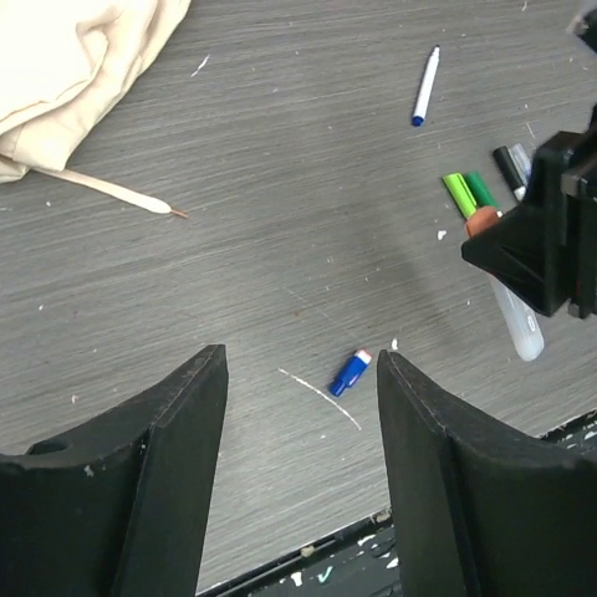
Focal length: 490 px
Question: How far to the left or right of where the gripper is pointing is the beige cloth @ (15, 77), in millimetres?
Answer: 178 millimetres left

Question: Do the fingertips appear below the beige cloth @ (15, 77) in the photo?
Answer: yes

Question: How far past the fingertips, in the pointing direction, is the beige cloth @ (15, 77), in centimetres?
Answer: about 21.1 centimetres

